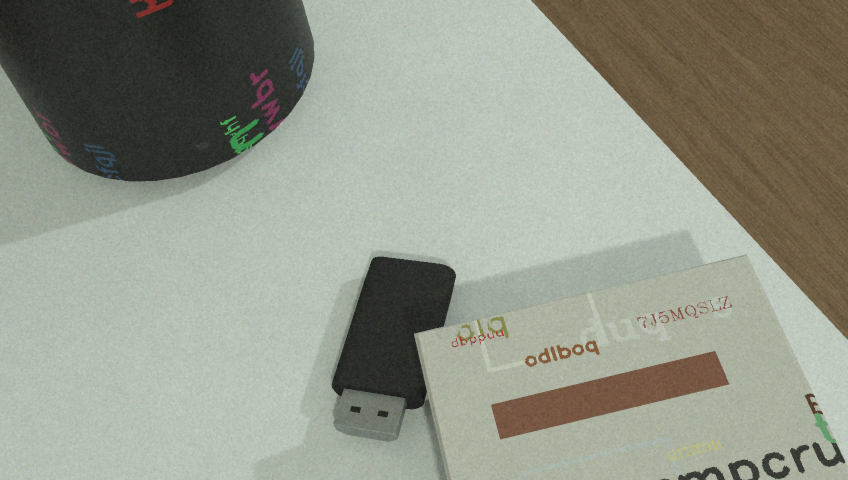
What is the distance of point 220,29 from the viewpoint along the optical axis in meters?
0.247

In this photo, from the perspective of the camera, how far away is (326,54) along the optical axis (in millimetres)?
303

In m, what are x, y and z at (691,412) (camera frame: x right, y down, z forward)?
(0.049, 0.032, 0.193)

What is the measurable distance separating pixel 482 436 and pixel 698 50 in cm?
125.5

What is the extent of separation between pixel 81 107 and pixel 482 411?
0.411 ft

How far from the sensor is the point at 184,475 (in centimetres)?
23.1

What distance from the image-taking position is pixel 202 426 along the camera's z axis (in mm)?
237

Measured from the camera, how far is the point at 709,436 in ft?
0.624

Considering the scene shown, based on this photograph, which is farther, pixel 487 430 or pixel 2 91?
pixel 2 91

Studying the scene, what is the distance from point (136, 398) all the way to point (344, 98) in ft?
0.327

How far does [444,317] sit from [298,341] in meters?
0.035

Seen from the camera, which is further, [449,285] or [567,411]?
[449,285]

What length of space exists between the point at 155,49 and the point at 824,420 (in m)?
0.161

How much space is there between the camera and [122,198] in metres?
0.280

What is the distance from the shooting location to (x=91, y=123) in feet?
0.846

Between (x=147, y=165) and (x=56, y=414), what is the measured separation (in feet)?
0.216

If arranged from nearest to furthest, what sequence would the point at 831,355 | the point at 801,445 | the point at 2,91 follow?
the point at 801,445 → the point at 831,355 → the point at 2,91

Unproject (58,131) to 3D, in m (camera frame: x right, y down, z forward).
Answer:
(-0.093, -0.027, 0.268)

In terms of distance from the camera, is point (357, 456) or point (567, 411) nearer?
point (567, 411)

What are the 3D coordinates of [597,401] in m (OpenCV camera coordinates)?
(0.032, 0.030, 0.197)

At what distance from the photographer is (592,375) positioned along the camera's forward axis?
0.657 feet

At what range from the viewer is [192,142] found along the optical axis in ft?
0.871

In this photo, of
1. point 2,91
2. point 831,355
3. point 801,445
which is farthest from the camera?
point 2,91
